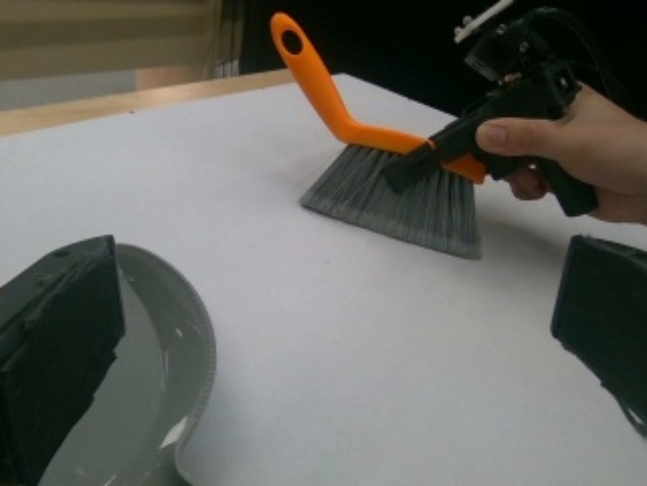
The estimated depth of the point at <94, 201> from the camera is 31 centimeters.
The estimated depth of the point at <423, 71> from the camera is 108 centimeters.
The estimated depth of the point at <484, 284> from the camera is 32 centimeters.
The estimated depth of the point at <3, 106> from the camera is 130 centimeters.
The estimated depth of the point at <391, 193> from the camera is 35 centimeters.
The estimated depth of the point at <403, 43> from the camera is 110 centimeters.
